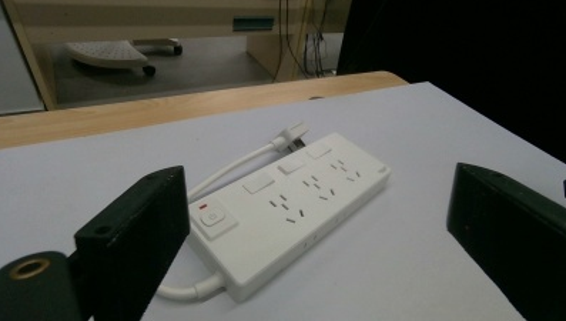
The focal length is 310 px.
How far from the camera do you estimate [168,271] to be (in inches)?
9.45

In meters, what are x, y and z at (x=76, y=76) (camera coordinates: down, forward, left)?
(-0.441, 1.618, 1.082)

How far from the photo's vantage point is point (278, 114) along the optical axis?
1.435ft

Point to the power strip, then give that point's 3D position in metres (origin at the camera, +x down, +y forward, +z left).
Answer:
(297,204), at (0.040, 0.280, -0.013)

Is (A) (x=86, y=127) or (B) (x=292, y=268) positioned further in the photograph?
(A) (x=86, y=127)

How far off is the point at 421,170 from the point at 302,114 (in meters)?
0.176

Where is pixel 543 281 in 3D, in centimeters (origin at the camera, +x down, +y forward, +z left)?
(2.6, 6.6, -5.7)

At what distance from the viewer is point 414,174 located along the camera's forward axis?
1.254 feet

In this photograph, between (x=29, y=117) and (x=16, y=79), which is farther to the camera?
(x=16, y=79)

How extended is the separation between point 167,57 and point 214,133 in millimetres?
1780

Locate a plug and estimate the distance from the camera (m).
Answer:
(292,137), 0.349 m

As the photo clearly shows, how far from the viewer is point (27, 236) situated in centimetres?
24.7

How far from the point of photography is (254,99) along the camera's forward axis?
1.657ft

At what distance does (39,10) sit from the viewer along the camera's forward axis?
3.593 feet

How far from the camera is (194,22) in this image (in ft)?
4.480

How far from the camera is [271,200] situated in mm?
280

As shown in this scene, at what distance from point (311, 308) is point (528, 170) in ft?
1.272

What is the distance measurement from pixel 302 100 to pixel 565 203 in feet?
1.260

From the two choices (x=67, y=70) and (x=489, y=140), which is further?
(x=67, y=70)
